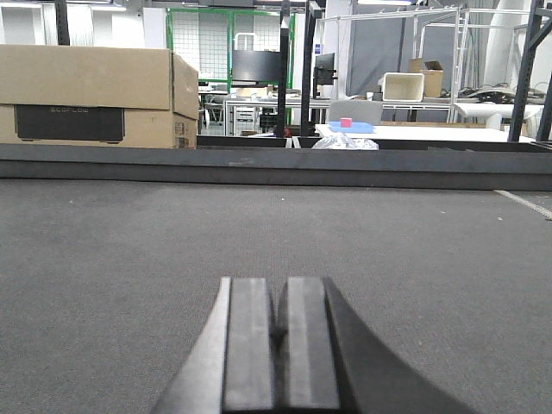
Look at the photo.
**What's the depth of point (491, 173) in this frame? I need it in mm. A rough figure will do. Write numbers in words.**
Nine hundred thirty-seven millimetres.

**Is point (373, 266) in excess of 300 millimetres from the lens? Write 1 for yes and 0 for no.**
1

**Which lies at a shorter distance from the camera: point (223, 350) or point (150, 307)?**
Point (223, 350).

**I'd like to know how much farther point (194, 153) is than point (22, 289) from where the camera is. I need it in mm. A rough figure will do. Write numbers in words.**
Four hundred fifty millimetres.

